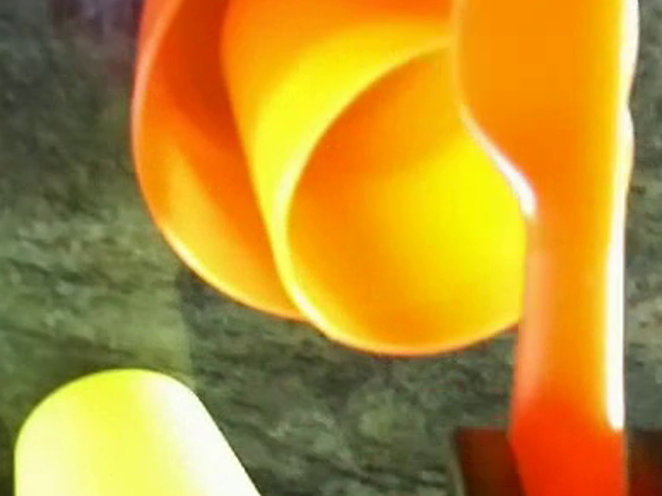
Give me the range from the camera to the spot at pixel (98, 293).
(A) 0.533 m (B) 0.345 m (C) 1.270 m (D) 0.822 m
B
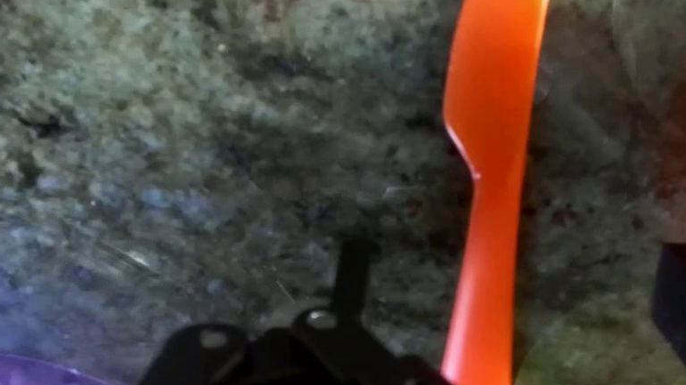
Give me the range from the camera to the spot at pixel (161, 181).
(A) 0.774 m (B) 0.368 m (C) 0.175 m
C
